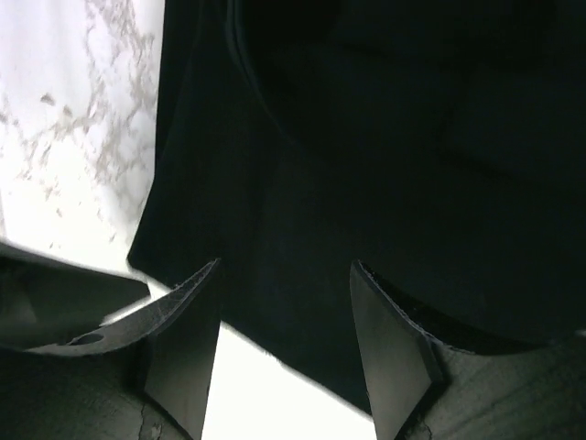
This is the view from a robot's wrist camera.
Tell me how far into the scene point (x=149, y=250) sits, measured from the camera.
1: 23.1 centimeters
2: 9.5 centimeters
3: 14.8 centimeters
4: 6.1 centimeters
1
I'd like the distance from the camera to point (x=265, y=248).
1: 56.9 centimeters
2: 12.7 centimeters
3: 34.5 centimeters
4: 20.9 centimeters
4
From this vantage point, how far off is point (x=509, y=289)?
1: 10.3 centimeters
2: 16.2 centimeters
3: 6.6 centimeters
2
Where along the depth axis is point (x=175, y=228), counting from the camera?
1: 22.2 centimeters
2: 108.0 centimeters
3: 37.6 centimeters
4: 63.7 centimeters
1
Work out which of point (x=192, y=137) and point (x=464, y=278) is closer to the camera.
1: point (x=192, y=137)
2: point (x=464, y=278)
2
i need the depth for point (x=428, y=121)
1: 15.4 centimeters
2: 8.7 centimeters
1
